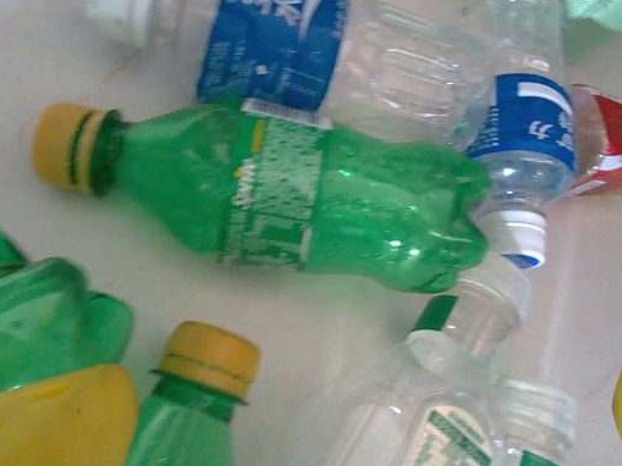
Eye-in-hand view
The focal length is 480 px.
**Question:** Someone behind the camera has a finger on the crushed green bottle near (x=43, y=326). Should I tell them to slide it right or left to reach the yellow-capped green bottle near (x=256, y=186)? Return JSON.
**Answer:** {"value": "right"}

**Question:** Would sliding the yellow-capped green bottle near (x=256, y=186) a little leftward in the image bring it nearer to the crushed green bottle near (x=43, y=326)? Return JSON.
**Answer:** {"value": "yes"}

